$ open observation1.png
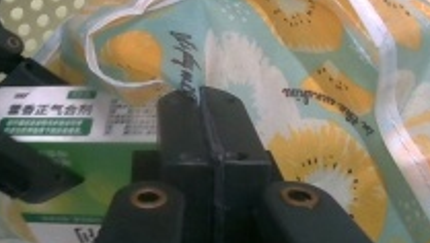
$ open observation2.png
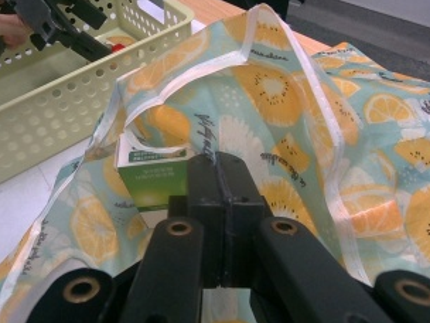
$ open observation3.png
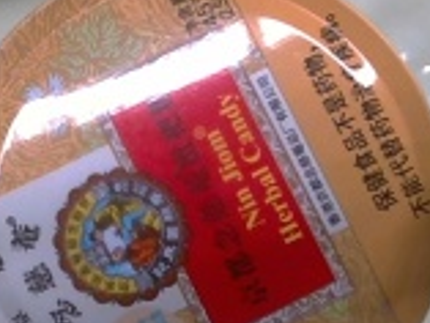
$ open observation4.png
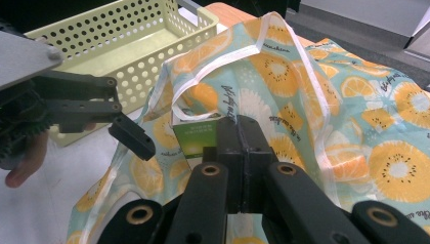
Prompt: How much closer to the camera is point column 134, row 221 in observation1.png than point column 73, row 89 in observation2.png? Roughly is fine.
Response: 9 inches

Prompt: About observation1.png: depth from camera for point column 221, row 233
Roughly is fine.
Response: about 3 inches

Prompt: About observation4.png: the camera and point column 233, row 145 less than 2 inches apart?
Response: no

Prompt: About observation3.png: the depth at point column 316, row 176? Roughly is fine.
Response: about 3 inches

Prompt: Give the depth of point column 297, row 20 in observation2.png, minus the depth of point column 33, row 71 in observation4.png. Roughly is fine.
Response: 61 inches

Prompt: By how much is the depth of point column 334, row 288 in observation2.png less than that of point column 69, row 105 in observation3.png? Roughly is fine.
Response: 1 inch

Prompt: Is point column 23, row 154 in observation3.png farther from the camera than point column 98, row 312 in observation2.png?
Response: yes

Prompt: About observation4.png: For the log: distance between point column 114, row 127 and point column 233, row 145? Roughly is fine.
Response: about 4 inches

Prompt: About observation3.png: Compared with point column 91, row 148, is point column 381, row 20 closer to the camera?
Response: no

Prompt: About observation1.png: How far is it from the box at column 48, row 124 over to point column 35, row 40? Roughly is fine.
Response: about 7 inches

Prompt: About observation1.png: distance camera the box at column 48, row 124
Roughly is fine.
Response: about 6 inches

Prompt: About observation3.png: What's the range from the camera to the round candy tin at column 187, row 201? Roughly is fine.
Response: about 3 inches

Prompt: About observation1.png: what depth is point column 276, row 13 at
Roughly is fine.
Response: about 6 inches

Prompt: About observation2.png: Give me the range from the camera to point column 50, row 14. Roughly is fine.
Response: about 11 inches

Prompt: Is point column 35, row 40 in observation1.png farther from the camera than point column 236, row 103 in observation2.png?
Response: yes

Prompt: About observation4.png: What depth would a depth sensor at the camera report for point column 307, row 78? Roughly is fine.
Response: about 6 inches

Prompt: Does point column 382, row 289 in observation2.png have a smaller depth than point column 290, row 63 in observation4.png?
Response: yes

